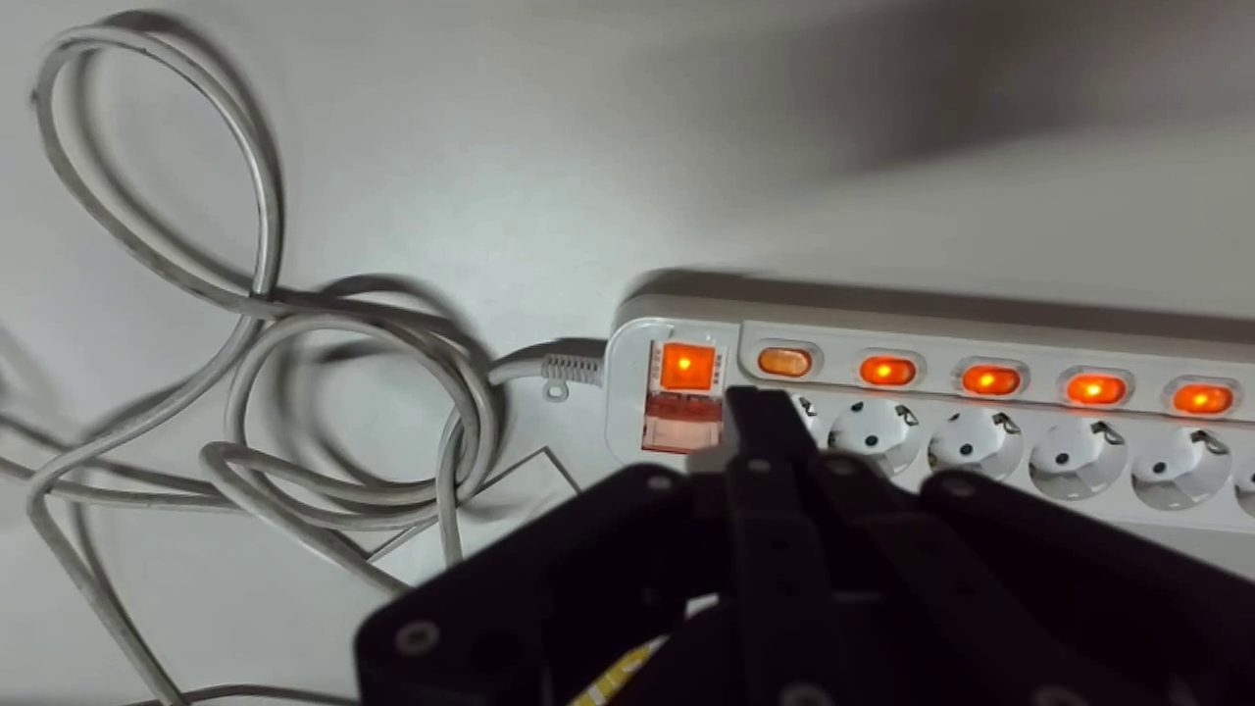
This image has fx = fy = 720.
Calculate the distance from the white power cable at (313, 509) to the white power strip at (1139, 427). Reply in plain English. About 38.5 cm.
